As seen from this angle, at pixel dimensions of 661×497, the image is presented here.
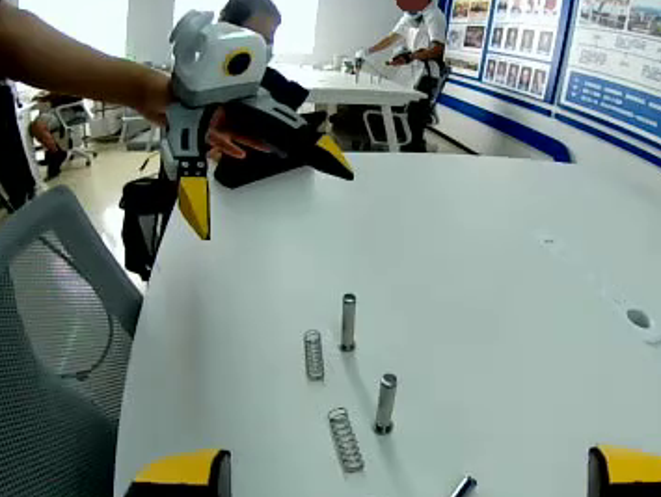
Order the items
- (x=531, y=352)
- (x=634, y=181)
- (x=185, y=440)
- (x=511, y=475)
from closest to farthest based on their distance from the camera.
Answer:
1. (x=511, y=475)
2. (x=185, y=440)
3. (x=531, y=352)
4. (x=634, y=181)

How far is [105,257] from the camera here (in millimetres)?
389

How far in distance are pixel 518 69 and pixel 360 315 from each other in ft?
11.090

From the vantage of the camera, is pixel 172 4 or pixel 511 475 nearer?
pixel 511 475

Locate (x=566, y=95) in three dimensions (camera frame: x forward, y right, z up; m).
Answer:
(2.382, 1.693, 1.184)

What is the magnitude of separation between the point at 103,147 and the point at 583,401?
4924 millimetres

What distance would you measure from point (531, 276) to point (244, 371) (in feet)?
1.254

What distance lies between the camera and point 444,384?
0.321m

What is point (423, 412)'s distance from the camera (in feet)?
0.965

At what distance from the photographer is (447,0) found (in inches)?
154.54

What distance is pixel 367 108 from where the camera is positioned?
2.468 meters

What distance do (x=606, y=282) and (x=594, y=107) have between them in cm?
239.4

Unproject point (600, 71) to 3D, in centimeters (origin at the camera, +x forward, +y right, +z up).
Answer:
(200.8, 175.0, 126.0)

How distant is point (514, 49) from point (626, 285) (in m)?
3.276

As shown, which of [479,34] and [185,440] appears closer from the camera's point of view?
[185,440]

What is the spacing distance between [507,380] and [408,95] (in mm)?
2183

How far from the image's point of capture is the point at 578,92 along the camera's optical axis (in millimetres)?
2263

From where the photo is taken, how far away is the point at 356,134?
270.7 centimetres

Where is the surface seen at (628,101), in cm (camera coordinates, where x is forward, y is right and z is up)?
(182.6, 181.0, 98.5)

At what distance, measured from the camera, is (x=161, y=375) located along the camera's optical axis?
323 mm

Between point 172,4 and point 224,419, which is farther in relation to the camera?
point 172,4

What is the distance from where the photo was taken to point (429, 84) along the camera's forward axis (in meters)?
2.597

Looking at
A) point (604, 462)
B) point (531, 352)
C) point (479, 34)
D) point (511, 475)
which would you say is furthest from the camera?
point (479, 34)
